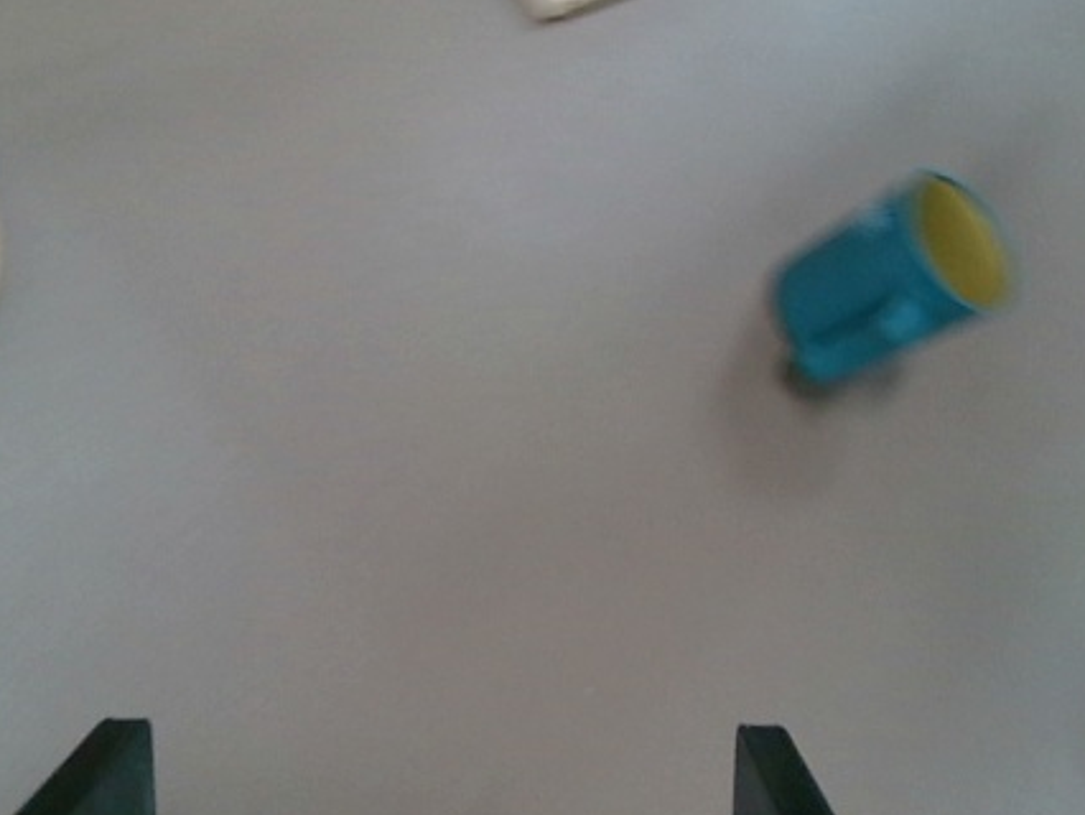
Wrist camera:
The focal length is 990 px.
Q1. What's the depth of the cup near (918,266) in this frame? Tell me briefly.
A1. Measured from the camera, the cup near (918,266) is 18.5 in away.

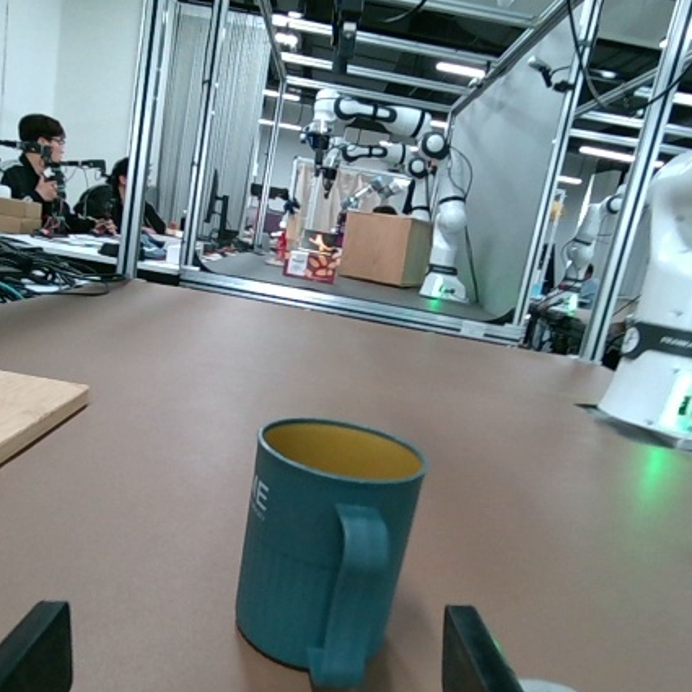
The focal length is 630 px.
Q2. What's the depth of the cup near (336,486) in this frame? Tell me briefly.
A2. Measured from the camera, the cup near (336,486) is 10.1 in away.

